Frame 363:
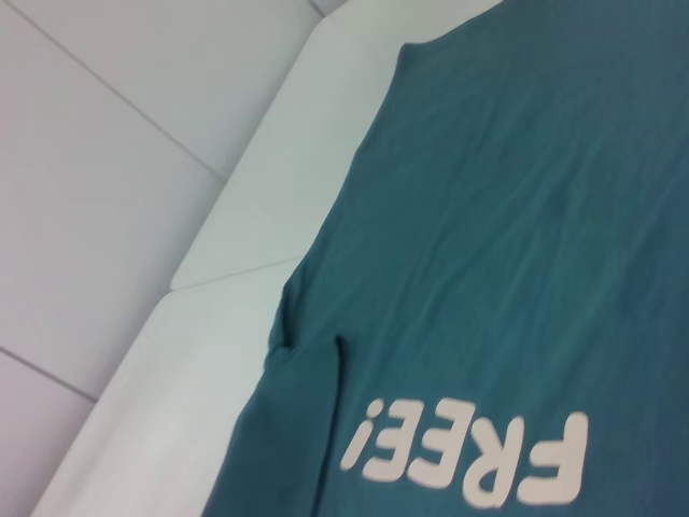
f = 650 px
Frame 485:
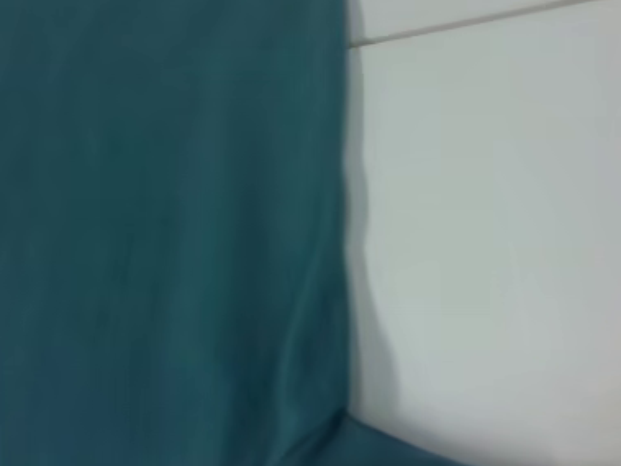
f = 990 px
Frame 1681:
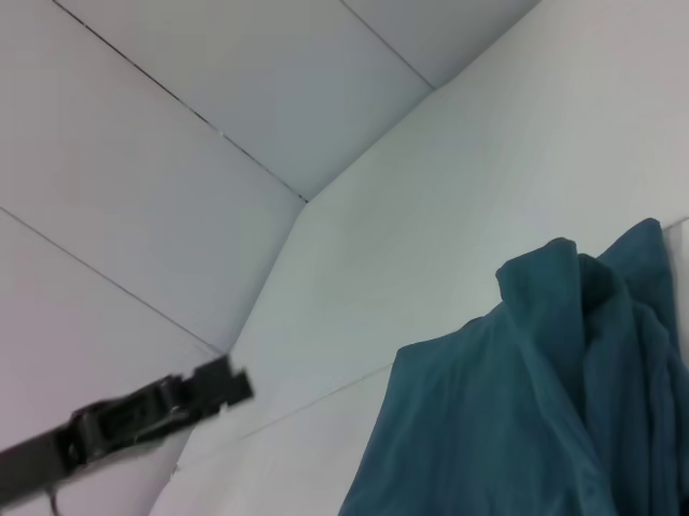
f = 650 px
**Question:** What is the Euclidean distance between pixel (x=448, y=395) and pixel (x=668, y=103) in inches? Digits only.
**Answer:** 10.8

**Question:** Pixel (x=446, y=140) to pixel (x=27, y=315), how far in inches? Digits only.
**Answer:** 25.6

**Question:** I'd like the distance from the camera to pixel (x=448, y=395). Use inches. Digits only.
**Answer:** 17.6

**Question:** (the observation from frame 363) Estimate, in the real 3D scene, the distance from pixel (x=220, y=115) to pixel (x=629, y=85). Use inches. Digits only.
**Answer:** 29.2

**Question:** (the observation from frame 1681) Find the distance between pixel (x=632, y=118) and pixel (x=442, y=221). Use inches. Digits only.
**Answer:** 9.1

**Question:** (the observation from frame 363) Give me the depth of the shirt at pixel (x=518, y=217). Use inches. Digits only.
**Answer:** 18.1

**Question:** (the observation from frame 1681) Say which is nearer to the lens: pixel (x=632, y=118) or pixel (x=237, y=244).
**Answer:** pixel (x=632, y=118)

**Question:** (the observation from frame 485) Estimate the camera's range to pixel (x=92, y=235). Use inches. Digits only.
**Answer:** 13.8

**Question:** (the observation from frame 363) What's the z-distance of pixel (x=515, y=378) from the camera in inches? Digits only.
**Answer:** 14.8

